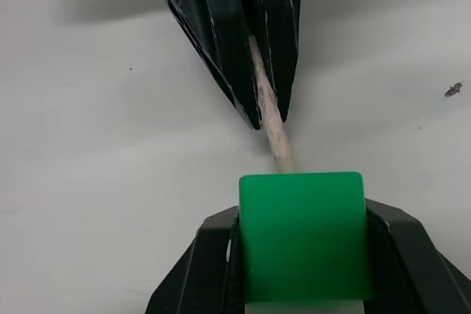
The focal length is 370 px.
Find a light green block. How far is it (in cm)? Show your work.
Position in the image: (303, 235)
Edges: (300, 173), (308, 303)
Apparent span = √((308 - 300)² + (303 - 173)²) = 130 px
Physical span ≈ 2.8 cm
Depth = focal length · physical span / apparent span = 370 · 2.8 / 130 = 8.0 cm
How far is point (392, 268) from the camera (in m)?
0.07
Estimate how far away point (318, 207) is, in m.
0.08
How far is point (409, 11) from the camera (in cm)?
12.7
